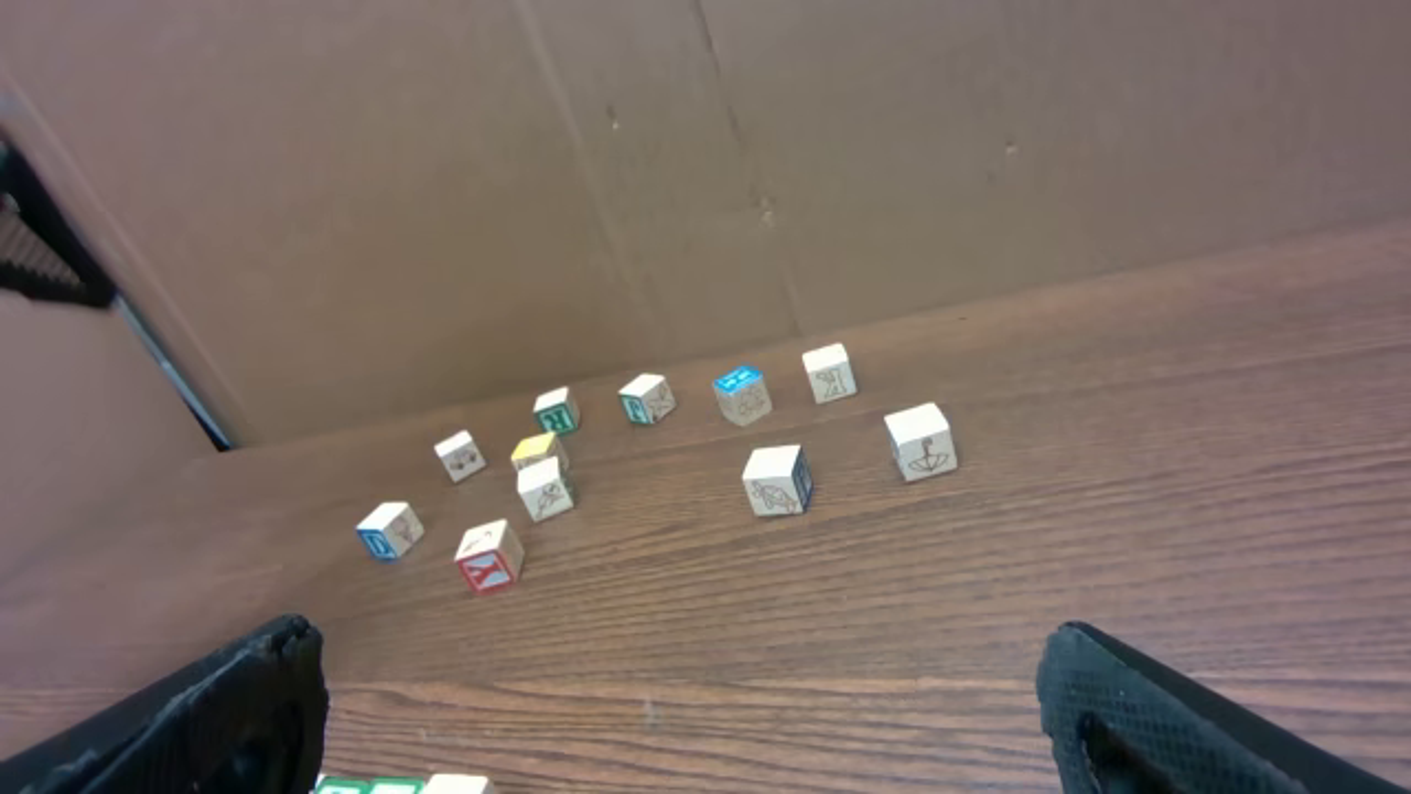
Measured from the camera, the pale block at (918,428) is 39.5 centimetres away.
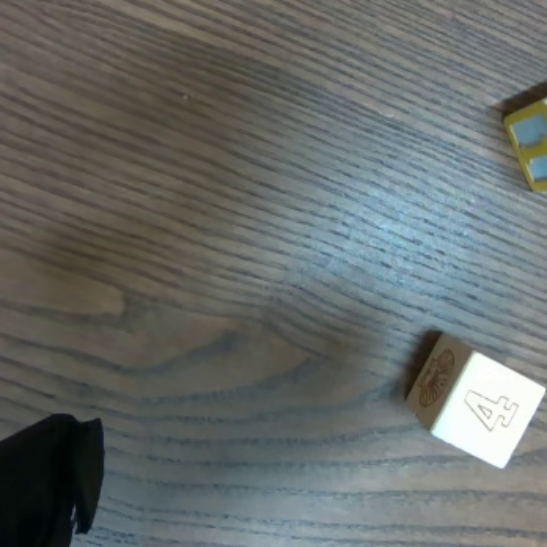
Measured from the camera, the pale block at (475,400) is 16.3 centimetres away.
